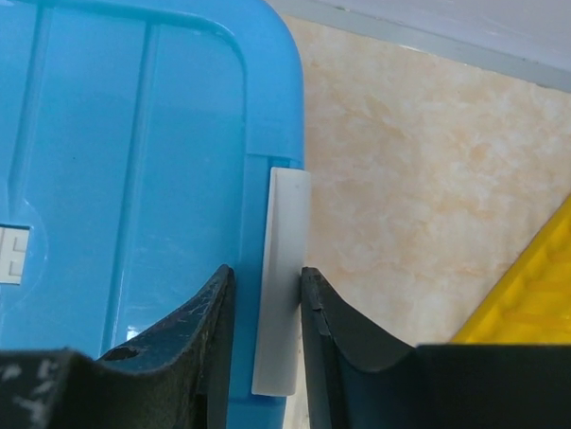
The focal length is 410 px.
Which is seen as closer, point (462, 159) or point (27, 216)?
point (27, 216)

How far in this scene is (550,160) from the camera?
36.6 cm

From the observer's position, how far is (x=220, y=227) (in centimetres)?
16.4

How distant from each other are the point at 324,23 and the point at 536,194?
24.3 cm

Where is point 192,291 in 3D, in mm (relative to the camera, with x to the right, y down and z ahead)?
(-36, 30, 159)

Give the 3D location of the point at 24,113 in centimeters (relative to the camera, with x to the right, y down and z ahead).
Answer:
(-10.9, -4.2, 16.8)

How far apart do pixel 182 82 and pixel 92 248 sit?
78 mm

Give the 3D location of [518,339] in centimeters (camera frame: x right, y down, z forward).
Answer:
(18.2, 9.7, 31.7)

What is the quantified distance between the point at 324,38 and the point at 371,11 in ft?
0.187

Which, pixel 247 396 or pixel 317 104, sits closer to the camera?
pixel 247 396

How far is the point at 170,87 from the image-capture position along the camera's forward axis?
0.567 feet

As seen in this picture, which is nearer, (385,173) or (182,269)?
(182,269)

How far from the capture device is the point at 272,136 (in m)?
0.161

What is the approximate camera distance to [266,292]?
0.148 metres

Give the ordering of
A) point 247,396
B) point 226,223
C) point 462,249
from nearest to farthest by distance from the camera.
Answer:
point 247,396
point 226,223
point 462,249

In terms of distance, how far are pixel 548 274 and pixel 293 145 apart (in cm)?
28.8

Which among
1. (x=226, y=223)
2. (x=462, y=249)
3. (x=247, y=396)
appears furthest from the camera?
(x=462, y=249)

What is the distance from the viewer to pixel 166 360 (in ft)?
0.217

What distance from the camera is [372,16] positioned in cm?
37.9

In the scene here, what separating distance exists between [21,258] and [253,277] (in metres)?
0.093

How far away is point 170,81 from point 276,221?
0.077 m

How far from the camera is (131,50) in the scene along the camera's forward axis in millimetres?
175

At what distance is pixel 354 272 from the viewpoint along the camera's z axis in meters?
0.336
